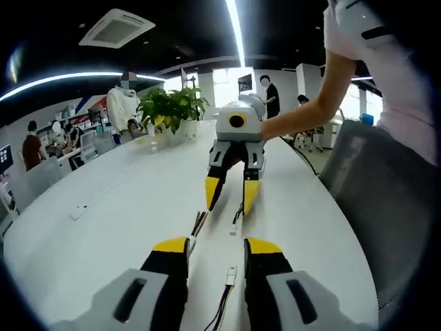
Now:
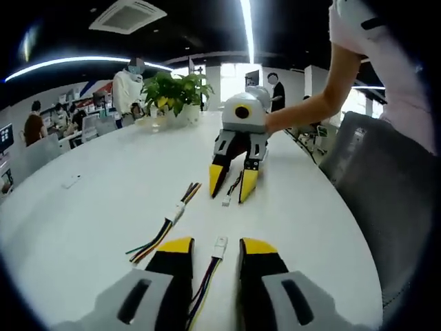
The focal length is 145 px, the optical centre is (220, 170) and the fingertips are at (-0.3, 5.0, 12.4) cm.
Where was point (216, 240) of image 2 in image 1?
[227, 270]
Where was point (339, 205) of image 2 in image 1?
[337, 215]
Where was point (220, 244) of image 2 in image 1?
[231, 273]
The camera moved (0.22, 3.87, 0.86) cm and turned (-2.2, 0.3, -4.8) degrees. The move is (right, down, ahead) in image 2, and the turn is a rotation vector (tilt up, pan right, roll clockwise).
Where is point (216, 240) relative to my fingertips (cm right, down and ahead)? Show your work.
Match in image 1: (227, 270)
Lens distortion: too large to triangulate
Estimated depth ≈ 13.8 cm
Right of the camera ≈ -0.4 cm
Down from the camera ≈ 7.2 cm
Offset = (right, down, depth) − fingertips = (-0.4, 7.2, 13.8) − (-0.3, 5.0, 12.4) = (-0.1, 2.2, 1.4) cm
Would closing now pinch that exact spot? no
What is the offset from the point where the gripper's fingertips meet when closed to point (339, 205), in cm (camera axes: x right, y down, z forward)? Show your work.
Match in image 1: (337, 215)
Lens distortion: too large to triangulate
Estimated depth ≈ 17.3 cm
Right of the camera ≈ 19.6 cm
Down from the camera ≈ 5.6 cm
Offset = (right, down, depth) − fingertips = (19.6, 5.6, 17.3) − (-0.3, 5.0, 12.4) = (19.9, 0.6, 4.9) cm
Would closing now pinch that exact spot? no
